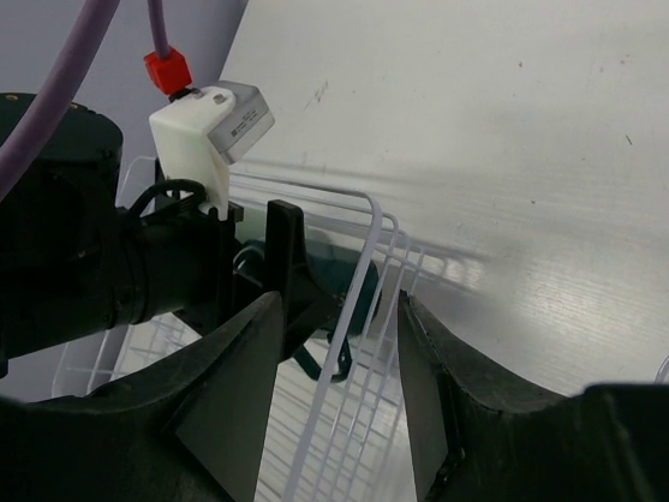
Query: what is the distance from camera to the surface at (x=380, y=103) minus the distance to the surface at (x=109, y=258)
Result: 26.4 cm.
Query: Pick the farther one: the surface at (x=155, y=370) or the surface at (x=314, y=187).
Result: The surface at (x=314, y=187).
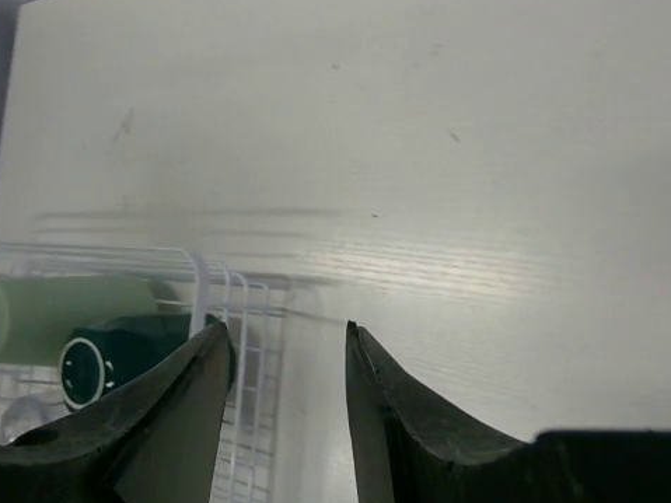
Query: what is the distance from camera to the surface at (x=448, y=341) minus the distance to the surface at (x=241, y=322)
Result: -8.7 cm.
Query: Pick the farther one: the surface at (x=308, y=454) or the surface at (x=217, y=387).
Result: The surface at (x=308, y=454).
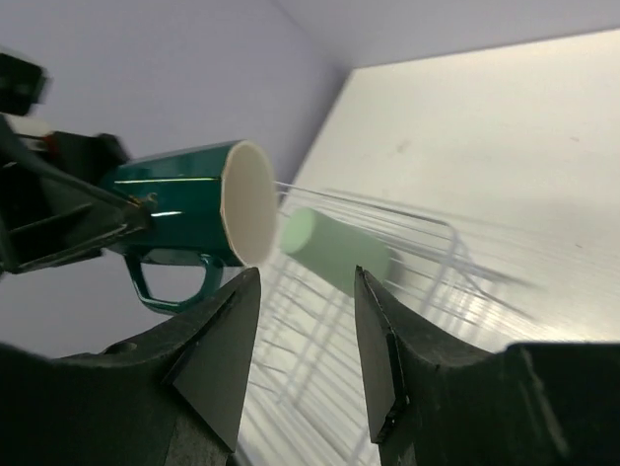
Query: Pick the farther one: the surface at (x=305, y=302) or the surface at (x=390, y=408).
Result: The surface at (x=305, y=302).
